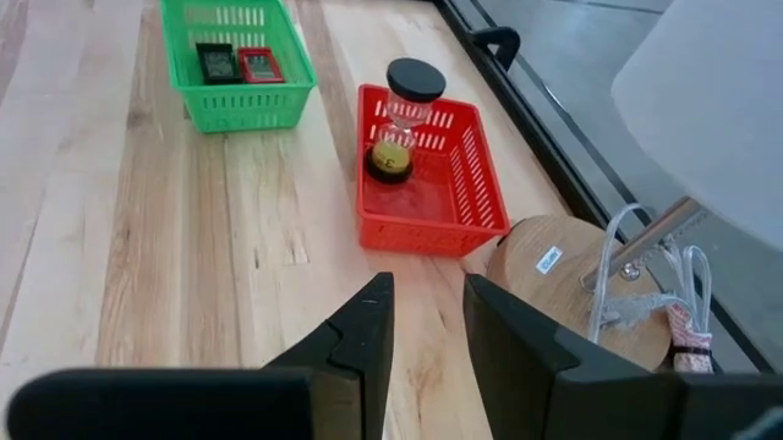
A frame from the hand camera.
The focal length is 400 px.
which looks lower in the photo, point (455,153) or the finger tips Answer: the finger tips
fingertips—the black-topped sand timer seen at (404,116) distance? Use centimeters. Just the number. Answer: 23.7
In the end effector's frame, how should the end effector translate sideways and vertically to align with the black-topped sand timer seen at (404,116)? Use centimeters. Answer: left 0.1 and up 2.3
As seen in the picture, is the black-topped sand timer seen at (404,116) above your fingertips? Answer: yes
